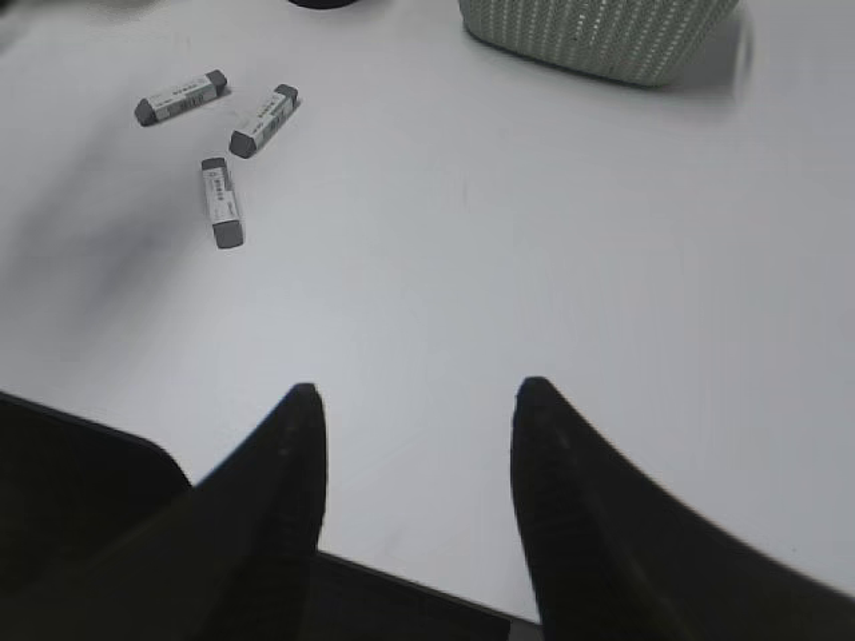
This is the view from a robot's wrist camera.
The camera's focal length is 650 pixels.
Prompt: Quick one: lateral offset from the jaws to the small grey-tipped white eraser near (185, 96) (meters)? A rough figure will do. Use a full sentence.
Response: The TCP must translate sideways to align with the small grey-tipped white eraser near (185, 96), by 0.15 m left.

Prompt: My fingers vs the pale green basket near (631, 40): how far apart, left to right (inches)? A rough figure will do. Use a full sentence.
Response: Measured sideways from the fingers, the position of the pale green basket near (631, 40) is 6 in right.

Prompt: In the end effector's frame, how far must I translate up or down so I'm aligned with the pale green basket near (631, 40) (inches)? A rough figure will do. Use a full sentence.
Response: The up/down offset of the pale green basket near (631, 40) from the tool axis, in the gripper's own frame, is 2 in up.

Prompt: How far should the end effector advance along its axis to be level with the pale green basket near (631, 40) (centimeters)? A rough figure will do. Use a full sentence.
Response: Only counting the approach direction, the pale green basket near (631, 40) is forward of the fingertip plane by 36 cm.

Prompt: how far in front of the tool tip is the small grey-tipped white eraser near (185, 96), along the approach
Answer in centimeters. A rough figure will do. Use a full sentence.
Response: For the fingertips to be even with the small grey-tipped white eraser near (185, 96), the arm must advance 35 cm.

